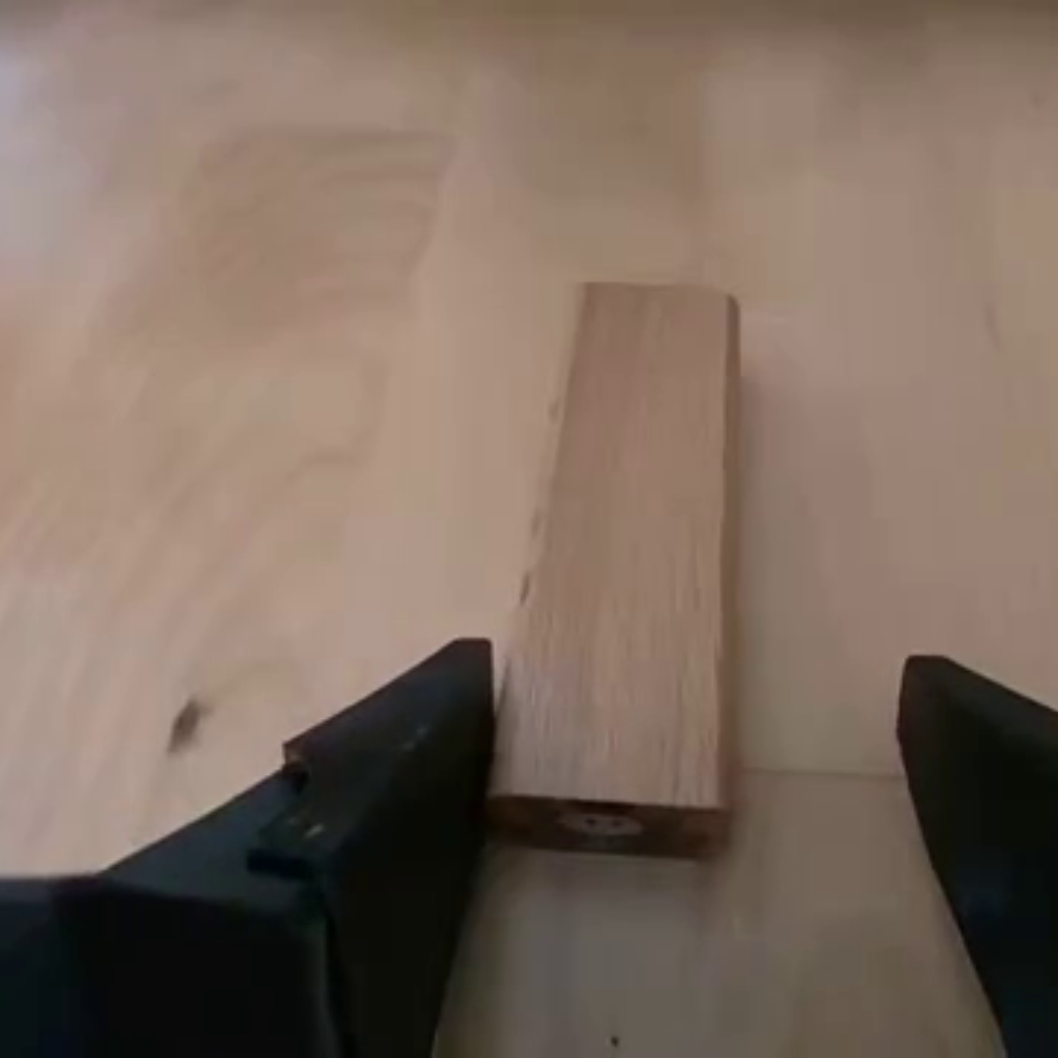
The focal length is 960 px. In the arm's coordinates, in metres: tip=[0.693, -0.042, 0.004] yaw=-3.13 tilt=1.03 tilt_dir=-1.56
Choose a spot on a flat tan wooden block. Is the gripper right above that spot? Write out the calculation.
Flat tan wooden block: pixel (627, 562)
Spot straight below the gripper: (722, 704)
Error right in the picture ≈ -0.011 m
Error up in the picture ≈ 0.009 m
Picture right, in the arm's axes = (cos(yaw), sin(yaw)) = (cos(-3.13), sin(-3.13)) = (-1.000, -0.012)
Picture up, in the arm's axes = (-sin(yaw), cos(yaw)) = (0.012, -1.000)
Move = error right × picture right + error up × picture up = -0.011 × (-1.000, -0.012) + 0.009 × (0.012, -1.000) = (0.011, -0.009) m
Goal = tip + move = (0.693, -0.042) + (0.011, -0.009) = (0.704, -0.051) m
Length of the move = √(0.011² + (-0.009)²) = 0.014 m
Lined up (within 0.02 m)? 0.014 < 0.02, so yes
